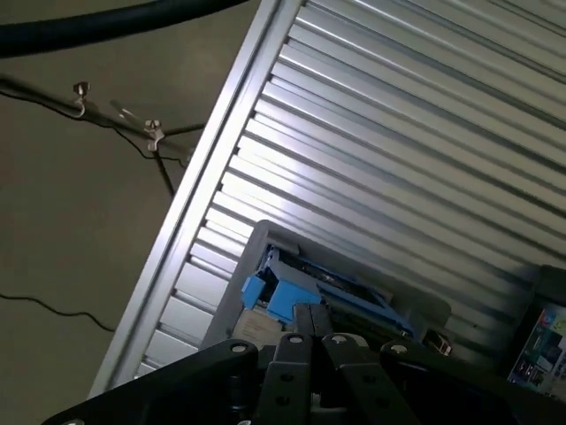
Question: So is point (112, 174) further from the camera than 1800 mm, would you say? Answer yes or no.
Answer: no

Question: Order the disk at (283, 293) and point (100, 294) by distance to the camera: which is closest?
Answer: disk at (283, 293)

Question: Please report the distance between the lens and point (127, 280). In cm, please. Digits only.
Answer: 118.7

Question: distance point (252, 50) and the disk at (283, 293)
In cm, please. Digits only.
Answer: 25.7

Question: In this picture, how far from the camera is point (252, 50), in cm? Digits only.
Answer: 34.3

